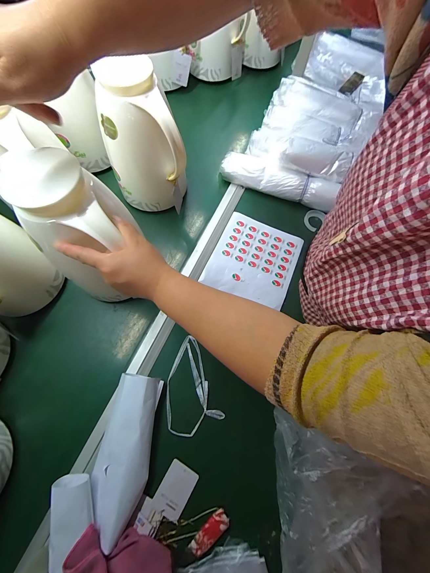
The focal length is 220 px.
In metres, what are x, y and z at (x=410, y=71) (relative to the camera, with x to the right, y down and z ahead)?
(0.177, -0.194, 0.202)

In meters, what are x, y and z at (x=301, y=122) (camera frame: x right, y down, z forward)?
(0.217, -0.413, 0.562)

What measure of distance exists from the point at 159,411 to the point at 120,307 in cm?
21.9

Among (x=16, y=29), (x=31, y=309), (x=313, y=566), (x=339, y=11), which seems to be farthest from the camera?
(x=31, y=309)

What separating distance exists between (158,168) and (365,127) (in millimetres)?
537

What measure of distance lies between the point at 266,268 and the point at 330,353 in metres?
0.321

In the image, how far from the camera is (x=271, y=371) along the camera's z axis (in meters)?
0.231

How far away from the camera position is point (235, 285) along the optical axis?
49.3 centimetres

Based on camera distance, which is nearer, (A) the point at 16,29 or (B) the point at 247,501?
(A) the point at 16,29

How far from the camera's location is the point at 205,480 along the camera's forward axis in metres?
0.378

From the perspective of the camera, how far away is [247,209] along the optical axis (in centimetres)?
57.0

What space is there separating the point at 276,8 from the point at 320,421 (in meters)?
0.397

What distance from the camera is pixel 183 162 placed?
1.414 feet

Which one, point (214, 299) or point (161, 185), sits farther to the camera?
point (161, 185)

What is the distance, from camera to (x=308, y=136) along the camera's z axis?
541 mm

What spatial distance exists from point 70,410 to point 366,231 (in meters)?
0.585

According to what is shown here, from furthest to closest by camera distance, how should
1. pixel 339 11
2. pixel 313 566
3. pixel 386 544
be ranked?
1. pixel 386 544
2. pixel 313 566
3. pixel 339 11

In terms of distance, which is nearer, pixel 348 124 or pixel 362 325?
pixel 362 325

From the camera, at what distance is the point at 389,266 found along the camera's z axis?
20.5 centimetres

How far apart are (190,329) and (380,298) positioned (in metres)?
0.202

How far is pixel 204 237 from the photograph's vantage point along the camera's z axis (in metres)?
0.527

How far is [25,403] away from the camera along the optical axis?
0.425m

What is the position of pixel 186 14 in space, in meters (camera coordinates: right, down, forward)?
(-0.027, -0.259, 0.213)
